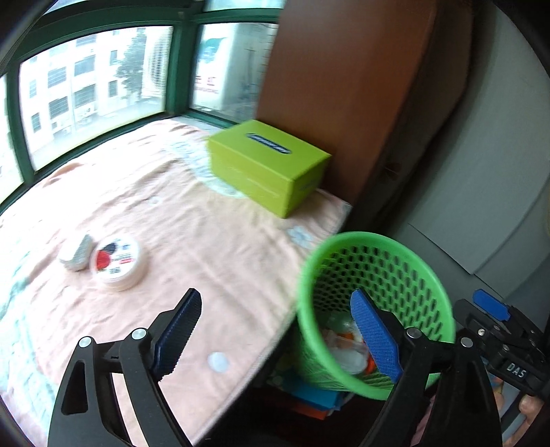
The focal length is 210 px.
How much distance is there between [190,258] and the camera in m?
0.290

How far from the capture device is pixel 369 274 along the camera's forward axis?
38.5cm

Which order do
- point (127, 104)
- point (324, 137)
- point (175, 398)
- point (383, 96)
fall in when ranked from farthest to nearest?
point (127, 104) → point (324, 137) → point (383, 96) → point (175, 398)

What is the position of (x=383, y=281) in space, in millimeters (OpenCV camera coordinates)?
(219, 95, 376)

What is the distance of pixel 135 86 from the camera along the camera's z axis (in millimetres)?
494

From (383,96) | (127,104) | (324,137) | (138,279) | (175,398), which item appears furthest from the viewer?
(127,104)

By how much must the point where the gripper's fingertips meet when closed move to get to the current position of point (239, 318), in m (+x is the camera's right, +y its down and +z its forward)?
(-0.043, 0.070, 0.115)

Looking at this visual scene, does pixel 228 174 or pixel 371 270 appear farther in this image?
pixel 228 174

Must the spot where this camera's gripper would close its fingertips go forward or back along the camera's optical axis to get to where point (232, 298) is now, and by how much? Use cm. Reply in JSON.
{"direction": "forward", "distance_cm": 13.1}

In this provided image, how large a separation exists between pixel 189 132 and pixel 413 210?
2.550 feet

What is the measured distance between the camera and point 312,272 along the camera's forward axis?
26.7 cm

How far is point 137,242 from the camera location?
0.269 meters

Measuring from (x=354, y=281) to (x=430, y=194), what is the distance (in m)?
0.411

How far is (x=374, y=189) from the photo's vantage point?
28.30 inches

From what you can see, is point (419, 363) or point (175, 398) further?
point (175, 398)

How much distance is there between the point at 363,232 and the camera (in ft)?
1.118

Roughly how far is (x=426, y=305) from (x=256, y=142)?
44.3 cm

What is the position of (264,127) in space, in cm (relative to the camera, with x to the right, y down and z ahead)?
(-2.3, -23.7, 42.9)

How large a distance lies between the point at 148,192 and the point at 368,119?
0.456m

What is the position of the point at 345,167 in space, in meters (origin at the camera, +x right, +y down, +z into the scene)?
(0.154, -0.143, 0.421)

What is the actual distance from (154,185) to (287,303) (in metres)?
0.349

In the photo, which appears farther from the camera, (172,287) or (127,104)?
(127,104)

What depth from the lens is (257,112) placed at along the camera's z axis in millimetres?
449

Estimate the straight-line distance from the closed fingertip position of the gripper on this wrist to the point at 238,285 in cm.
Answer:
15.8

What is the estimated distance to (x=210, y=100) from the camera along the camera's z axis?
0.878 m

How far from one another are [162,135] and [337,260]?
61.2 centimetres

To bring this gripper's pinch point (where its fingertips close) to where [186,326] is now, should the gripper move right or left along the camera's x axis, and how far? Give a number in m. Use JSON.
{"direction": "left", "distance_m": 0.041}
